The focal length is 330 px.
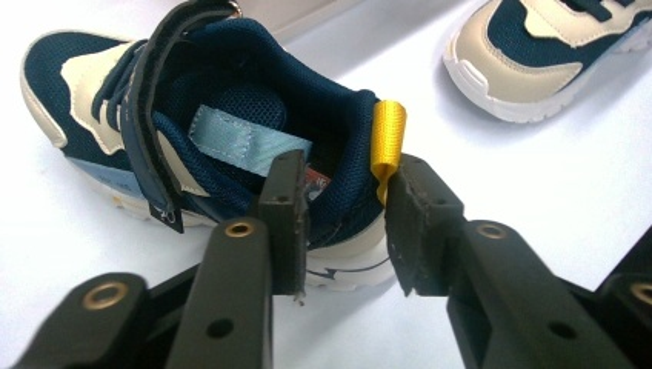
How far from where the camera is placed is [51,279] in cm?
18.4

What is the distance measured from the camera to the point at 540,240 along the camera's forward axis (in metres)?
0.20

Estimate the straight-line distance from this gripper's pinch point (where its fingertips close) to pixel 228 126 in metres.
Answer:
0.06

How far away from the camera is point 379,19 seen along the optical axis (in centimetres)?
26.5

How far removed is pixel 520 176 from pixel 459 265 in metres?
0.17

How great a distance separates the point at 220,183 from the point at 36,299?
0.486 ft

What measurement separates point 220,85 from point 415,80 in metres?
0.15

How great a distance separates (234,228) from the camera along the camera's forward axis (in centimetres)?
7.8

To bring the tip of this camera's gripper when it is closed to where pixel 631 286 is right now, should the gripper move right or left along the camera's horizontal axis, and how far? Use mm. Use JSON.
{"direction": "right", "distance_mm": 48}

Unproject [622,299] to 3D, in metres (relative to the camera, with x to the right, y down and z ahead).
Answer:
(0.054, 0.021, 0.061)

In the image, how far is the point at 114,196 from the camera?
185 millimetres

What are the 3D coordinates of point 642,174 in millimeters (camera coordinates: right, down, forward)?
(212, -7, 223)

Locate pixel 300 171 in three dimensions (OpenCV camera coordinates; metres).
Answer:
(-0.008, -0.004, 0.099)

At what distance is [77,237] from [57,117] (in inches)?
3.14

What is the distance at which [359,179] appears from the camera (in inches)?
4.18

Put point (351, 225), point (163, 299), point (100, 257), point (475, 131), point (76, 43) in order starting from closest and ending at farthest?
point (163, 299) → point (351, 225) → point (76, 43) → point (100, 257) → point (475, 131)

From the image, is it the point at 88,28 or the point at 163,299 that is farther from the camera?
the point at 88,28

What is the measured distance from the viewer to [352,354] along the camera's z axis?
179 millimetres

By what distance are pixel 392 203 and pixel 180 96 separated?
0.10 metres

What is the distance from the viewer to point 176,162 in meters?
0.11

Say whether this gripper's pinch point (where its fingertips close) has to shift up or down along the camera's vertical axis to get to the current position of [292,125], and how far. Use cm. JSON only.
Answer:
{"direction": "up", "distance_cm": 3.0}

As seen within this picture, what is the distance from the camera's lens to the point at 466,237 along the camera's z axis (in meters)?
0.07

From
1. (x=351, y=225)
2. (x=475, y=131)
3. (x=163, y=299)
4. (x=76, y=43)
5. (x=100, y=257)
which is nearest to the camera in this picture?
(x=163, y=299)

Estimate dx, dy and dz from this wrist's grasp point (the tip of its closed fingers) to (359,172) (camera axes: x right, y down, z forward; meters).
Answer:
(0.001, -0.006, -0.005)

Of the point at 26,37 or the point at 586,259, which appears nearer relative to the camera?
the point at 586,259

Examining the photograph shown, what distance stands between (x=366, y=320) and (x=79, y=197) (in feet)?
0.60

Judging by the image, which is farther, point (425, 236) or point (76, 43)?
point (76, 43)
